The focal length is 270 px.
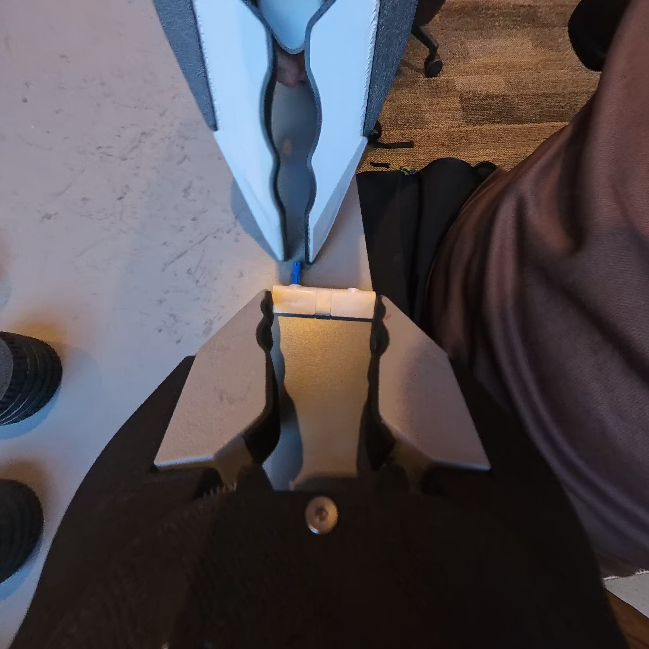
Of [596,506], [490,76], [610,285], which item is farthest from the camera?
[490,76]

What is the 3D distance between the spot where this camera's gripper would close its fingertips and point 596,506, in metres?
0.192

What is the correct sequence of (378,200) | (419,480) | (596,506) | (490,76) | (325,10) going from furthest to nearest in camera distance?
(490,76) > (378,200) > (596,506) > (325,10) > (419,480)

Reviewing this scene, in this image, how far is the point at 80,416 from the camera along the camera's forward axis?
13.5 centimetres

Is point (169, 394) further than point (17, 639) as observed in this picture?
Yes

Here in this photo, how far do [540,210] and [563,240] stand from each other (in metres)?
0.027

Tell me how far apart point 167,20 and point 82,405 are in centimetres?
16.7

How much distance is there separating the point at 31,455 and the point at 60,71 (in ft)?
0.805

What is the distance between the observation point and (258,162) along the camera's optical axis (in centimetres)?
12.2

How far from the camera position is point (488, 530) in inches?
1.88

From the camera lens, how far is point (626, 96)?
133mm

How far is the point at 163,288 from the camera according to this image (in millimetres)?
153

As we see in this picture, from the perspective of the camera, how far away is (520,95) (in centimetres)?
108.6

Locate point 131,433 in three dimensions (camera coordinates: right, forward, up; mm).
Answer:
(-48, 68, -27)

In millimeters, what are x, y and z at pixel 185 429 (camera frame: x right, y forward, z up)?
(-35, 69, -27)

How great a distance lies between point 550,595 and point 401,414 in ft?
0.126

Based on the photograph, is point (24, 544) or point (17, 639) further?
point (24, 544)

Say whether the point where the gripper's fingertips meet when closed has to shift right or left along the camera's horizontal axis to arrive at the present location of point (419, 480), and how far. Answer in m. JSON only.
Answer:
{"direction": "right", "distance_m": 0.023}

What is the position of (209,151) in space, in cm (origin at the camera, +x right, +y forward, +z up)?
(-7.4, 17.5, 11.1)

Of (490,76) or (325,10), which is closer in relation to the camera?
(325,10)

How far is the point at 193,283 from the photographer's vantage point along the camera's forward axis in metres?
0.154

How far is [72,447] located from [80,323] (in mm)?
62

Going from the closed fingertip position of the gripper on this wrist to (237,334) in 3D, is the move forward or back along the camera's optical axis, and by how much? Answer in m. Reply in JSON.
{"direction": "back", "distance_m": 0.050}

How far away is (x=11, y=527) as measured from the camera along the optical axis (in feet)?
0.367

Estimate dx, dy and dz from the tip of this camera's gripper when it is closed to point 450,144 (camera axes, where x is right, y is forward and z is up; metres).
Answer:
(0.471, 0.869, 0.659)

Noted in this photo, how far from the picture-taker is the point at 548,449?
0.158 metres

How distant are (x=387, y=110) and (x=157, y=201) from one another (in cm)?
120.2
